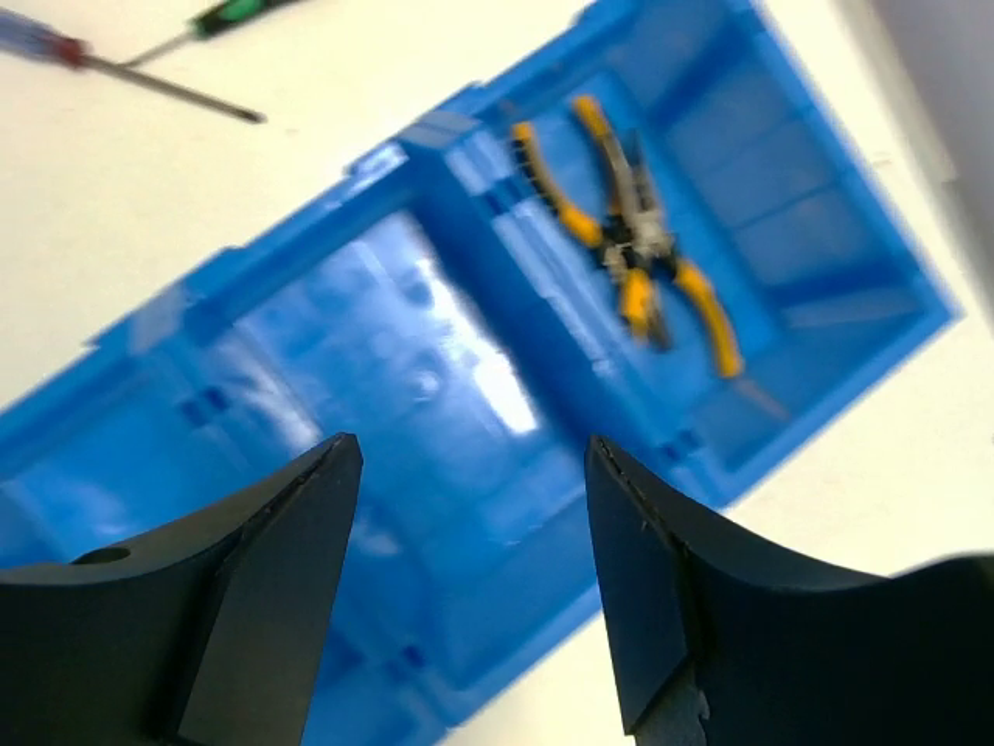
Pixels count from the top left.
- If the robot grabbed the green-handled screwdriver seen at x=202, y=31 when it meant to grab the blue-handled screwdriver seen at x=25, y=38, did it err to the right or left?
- right
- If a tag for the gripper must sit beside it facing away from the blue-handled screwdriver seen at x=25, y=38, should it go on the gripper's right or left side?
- right
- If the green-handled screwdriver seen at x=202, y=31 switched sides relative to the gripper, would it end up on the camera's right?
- yes
